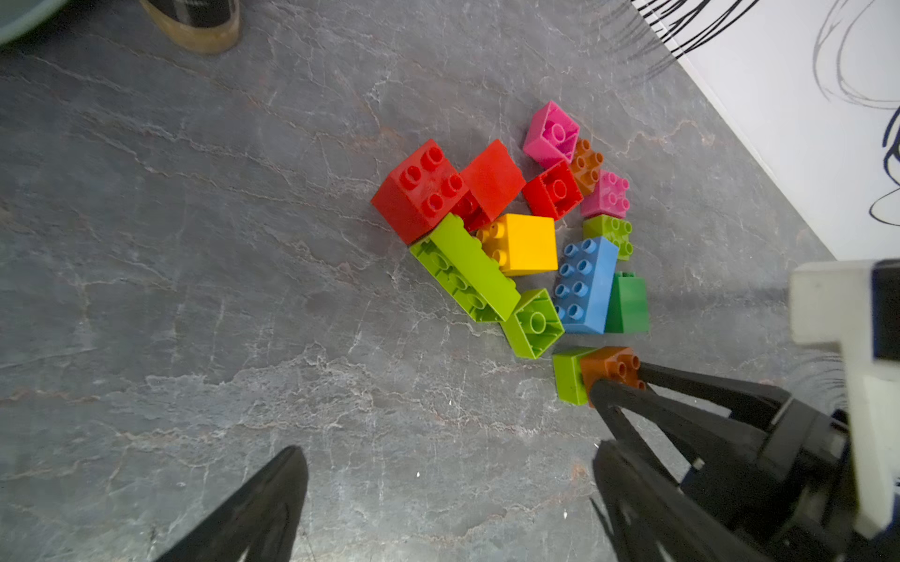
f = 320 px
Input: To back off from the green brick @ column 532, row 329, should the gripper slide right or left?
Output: Left
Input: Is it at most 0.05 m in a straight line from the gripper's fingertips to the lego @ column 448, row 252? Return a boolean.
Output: False
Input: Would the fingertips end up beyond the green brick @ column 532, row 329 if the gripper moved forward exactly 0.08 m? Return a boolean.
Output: False
